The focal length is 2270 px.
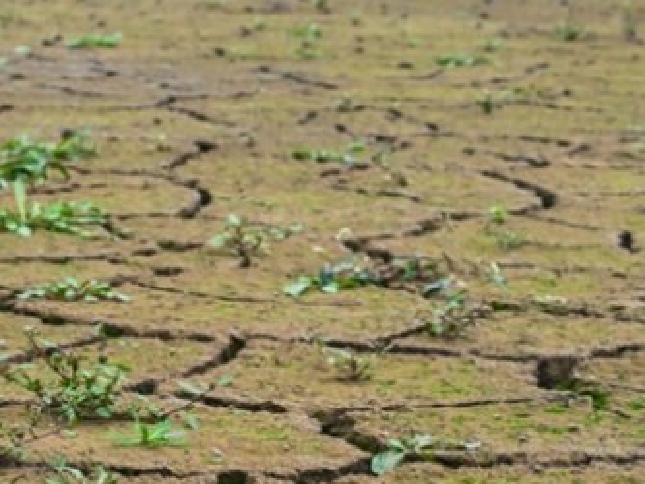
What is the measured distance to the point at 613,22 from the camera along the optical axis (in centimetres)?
1123

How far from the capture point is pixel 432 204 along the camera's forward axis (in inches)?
224

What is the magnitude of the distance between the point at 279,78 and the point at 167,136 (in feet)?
5.70

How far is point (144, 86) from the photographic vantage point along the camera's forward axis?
816cm

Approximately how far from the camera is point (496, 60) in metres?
9.19

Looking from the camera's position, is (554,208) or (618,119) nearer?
(554,208)

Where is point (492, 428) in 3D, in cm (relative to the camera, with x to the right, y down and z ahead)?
(27, 30, 361)

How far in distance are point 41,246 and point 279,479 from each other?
1808 millimetres

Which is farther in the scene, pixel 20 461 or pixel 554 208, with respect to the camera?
pixel 554 208

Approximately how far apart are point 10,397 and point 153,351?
0.43 m

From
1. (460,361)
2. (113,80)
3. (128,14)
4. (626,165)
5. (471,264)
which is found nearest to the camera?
(460,361)

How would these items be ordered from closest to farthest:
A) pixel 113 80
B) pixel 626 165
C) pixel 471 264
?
pixel 471 264 < pixel 626 165 < pixel 113 80

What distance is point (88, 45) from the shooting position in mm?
9573

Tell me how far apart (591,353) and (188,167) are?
230cm

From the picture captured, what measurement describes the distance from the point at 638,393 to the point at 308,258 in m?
1.24

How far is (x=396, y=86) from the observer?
8.27 metres

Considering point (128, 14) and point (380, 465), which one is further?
point (128, 14)

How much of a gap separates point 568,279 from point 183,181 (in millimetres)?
1507

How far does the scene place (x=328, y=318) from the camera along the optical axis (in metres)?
4.36

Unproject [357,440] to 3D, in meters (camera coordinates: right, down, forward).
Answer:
(0.05, 0.31, 3.54)

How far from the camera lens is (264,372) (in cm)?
394

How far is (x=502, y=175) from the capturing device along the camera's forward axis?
6.21 meters

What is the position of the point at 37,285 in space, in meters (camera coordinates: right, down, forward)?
(-0.58, 0.09, 4.60)
